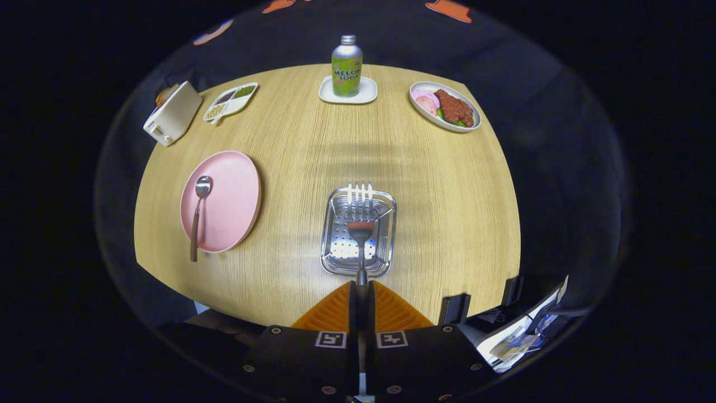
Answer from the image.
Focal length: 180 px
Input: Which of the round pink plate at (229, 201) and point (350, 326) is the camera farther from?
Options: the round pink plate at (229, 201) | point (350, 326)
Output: the round pink plate at (229, 201)
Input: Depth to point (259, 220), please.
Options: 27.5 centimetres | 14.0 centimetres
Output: 27.5 centimetres
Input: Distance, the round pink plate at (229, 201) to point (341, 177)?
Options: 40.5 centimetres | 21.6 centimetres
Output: 21.6 centimetres
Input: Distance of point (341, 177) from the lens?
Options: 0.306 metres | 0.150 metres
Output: 0.306 metres
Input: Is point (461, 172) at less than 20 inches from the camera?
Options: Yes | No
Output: Yes
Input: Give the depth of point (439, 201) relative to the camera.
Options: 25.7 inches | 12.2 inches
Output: 12.2 inches
